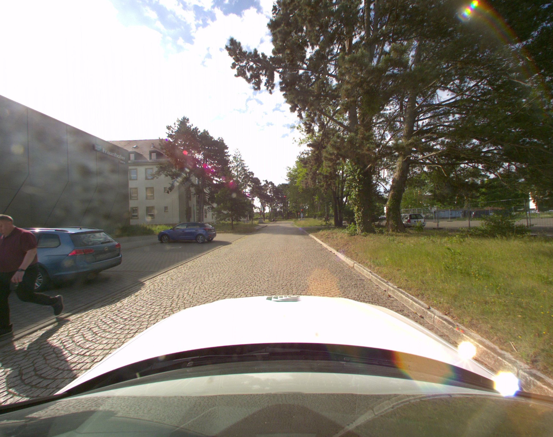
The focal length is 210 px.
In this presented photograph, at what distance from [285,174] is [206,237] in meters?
10.1

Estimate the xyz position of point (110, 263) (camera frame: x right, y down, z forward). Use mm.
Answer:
(-4744, 1265, 5771)

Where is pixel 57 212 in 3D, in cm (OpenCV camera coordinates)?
(-1850, -42, 1718)

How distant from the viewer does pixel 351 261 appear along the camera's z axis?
686 centimetres

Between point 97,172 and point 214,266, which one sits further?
point 97,172

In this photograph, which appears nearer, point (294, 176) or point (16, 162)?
point (16, 162)

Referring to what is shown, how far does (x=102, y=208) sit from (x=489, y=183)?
111ft

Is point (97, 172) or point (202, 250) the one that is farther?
point (97, 172)

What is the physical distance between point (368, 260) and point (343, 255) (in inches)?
77.2

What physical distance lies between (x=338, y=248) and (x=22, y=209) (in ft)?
72.3

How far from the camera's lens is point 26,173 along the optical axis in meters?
15.2

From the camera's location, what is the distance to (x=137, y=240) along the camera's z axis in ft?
54.9

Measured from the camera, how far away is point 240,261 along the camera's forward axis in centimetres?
755

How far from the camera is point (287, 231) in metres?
24.1

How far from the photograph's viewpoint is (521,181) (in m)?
9.29

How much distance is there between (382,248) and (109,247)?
322 inches

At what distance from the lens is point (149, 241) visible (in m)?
16.2

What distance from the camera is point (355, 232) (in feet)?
38.8

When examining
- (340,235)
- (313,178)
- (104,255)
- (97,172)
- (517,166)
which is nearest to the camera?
(104,255)

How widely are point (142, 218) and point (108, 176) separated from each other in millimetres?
16666

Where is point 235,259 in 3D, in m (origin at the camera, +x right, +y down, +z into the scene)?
(-1.74, 1.59, 7.93)

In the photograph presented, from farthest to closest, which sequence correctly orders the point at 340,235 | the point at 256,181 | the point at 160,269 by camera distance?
1. the point at 256,181
2. the point at 340,235
3. the point at 160,269

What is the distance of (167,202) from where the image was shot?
37.0m
